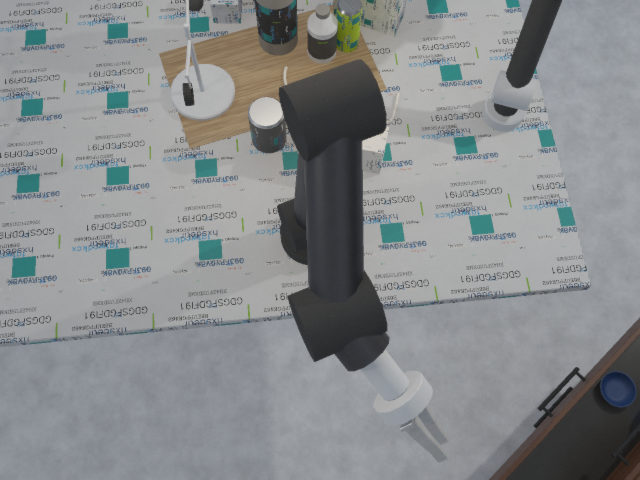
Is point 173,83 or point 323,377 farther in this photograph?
point 323,377

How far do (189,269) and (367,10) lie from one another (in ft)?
2.263

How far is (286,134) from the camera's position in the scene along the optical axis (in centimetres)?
149.0

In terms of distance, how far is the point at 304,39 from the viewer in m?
1.601

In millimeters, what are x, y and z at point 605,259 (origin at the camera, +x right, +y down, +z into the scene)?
(902, 62, 2237)

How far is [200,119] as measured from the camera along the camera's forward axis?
1.513m

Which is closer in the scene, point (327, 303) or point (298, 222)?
point (327, 303)

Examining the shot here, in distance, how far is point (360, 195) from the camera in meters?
0.887

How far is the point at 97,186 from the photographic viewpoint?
1464mm

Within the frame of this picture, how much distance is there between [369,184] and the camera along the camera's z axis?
1472 millimetres

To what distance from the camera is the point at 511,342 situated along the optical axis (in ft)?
7.010

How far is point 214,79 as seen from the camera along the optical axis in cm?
154.3

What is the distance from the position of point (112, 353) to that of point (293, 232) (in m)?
1.061

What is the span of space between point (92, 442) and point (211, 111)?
3.523 ft

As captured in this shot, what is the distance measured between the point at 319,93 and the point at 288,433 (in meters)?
1.410

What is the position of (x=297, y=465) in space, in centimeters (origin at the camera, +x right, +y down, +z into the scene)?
(-6.4, 63.7, 200.1)

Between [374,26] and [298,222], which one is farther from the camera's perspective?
[374,26]

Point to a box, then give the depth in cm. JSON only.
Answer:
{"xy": [226, 11], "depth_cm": 157.8}
